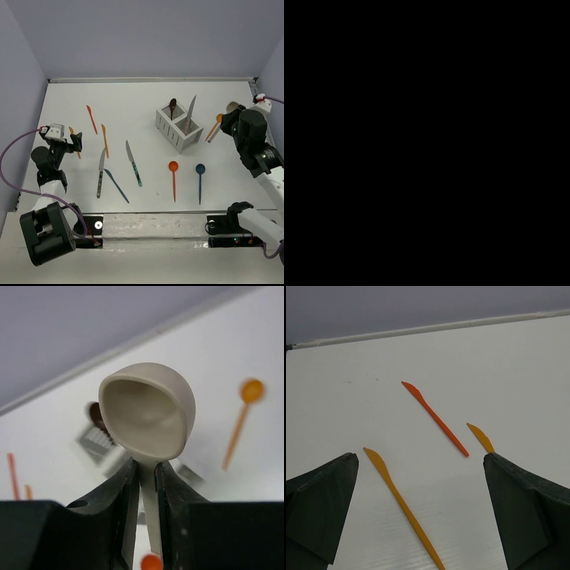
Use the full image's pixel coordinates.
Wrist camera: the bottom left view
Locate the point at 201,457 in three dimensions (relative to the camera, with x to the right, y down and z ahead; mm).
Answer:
(109, 53, 416)

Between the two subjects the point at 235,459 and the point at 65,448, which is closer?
the point at 235,459

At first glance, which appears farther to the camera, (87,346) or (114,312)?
(87,346)

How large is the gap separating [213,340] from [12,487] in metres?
0.615

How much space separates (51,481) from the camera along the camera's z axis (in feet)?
1.865

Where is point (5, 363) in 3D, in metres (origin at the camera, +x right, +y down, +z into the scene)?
(-0.368, -0.175, 0.652)

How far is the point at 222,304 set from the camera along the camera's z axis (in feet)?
1.677

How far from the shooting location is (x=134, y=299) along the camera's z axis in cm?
54.6

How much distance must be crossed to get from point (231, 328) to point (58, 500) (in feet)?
1.753

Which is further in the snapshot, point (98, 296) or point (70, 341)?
point (70, 341)

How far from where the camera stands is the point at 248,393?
414 mm

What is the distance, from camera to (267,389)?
1.315 feet

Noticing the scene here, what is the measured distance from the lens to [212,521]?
0.104 feet

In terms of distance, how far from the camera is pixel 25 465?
0.632m

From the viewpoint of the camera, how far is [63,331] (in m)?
0.591

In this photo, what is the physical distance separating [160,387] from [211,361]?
41.4 centimetres

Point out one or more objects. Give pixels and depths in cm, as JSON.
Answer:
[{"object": "caddy", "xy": [99, 443], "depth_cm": 41.3}, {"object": "beige spoon", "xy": [147, 416], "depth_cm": 12.4}]

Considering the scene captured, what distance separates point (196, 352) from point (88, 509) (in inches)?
19.25
